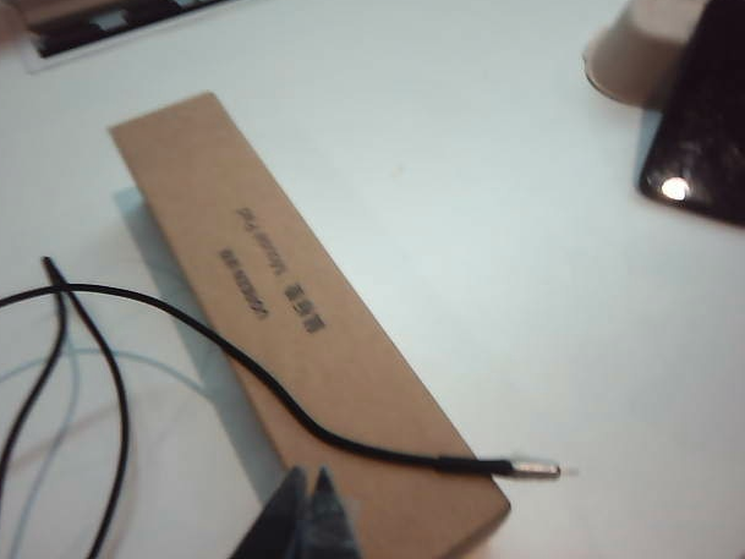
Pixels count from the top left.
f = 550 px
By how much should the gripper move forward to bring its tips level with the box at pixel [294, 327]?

5.5 inches

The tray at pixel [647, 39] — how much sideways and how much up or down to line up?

right: 8.7 inches; up: 1.0 inches

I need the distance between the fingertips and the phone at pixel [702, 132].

15.3 inches

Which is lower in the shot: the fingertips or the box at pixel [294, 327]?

the fingertips

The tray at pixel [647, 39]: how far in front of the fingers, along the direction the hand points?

15.4 inches

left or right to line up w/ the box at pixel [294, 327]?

left

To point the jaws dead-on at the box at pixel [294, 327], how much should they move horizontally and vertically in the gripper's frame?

left: 0.9 inches; down: 2.6 inches

